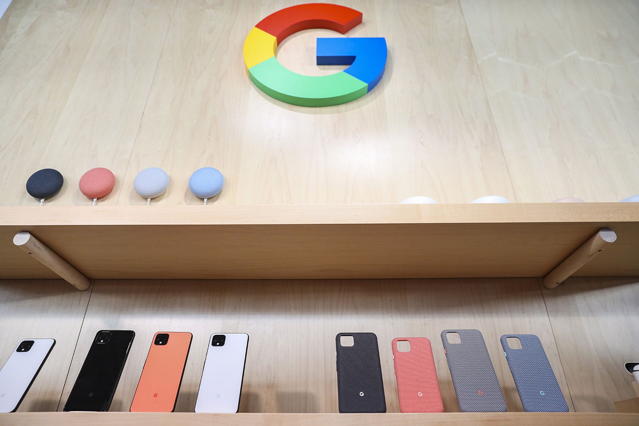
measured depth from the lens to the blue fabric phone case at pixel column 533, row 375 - 35 in
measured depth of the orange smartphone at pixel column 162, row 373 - 35 in
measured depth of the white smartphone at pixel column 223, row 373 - 35 in
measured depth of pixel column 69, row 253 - 41 in
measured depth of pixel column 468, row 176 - 50 in
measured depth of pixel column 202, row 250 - 40 in
